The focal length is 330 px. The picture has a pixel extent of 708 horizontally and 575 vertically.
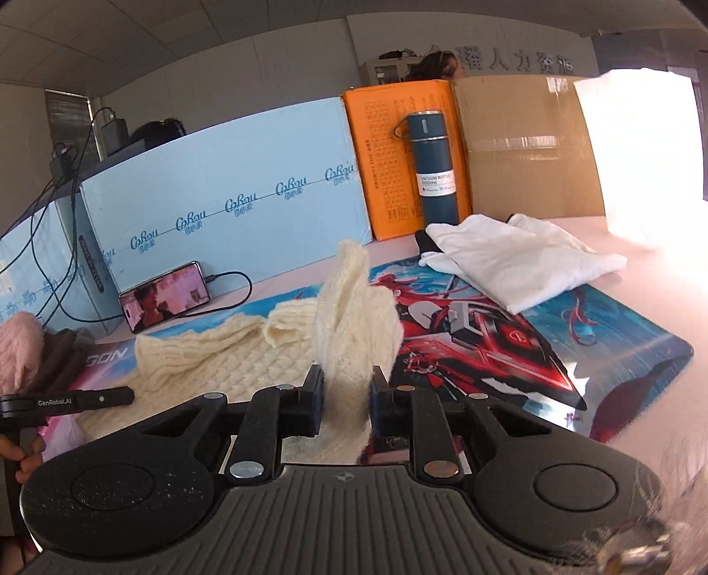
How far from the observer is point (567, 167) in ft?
1.587

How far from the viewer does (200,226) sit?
1.616 ft

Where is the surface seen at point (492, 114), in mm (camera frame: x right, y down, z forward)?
(265, -318, 479)

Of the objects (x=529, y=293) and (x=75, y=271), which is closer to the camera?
(x=529, y=293)

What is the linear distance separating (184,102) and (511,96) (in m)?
4.140

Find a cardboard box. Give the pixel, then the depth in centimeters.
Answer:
(527, 146), 48.9 centimeters

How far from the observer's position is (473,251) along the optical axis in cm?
42.2

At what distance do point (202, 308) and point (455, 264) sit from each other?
1.293ft

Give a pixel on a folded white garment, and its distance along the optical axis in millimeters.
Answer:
(522,261), 349 millimeters

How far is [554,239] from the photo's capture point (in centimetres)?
40.8

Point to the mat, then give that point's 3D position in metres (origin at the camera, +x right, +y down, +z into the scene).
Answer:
(575,336), at (0.216, 0.039, 0.249)

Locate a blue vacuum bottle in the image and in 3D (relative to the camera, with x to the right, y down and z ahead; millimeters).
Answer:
[432,173], at (147, -199, 504)

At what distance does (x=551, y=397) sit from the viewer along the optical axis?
20.2 centimetres

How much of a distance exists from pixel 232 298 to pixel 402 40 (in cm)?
437.4

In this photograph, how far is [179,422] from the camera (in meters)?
0.075

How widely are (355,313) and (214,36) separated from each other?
167.36 inches

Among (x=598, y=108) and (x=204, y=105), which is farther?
(x=204, y=105)

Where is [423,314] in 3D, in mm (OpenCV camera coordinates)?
(87, 22, 351)

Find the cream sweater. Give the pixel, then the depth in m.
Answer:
(213,354), 0.304 m

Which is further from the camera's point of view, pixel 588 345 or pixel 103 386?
pixel 103 386

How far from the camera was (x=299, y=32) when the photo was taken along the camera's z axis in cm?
312.8

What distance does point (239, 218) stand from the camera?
51.1cm

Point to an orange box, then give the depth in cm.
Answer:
(381, 168), 55.7 cm
